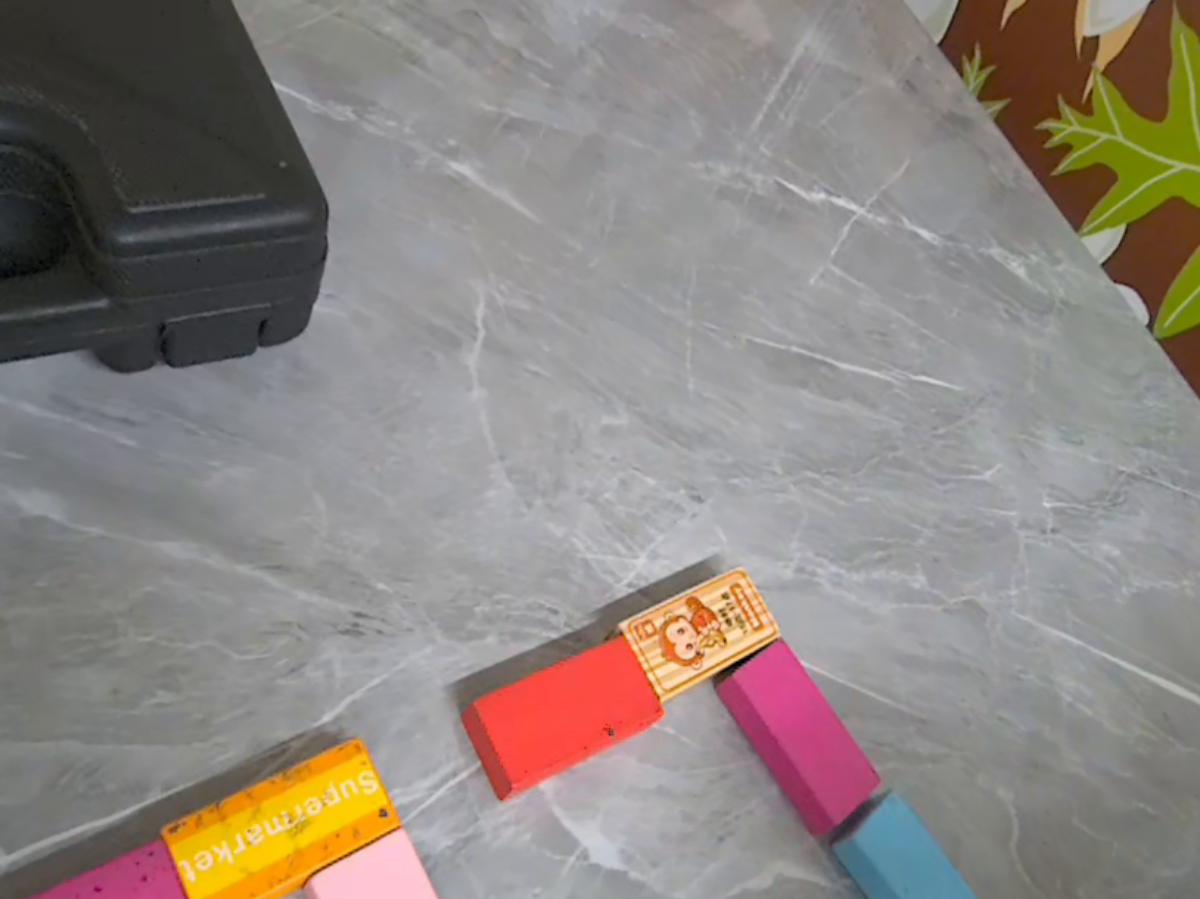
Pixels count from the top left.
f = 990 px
**Question:** Range to the printed wooden block near (305,817), in metres? Just the number.
**Answer:** 0.274

**Question:** Range to the red block near (541,725), in metres? Just the number.
**Answer:** 0.313

**Question:** how wide the printed wooden block near (305,817) is, in metres? Just the number.
**Answer:** 0.028

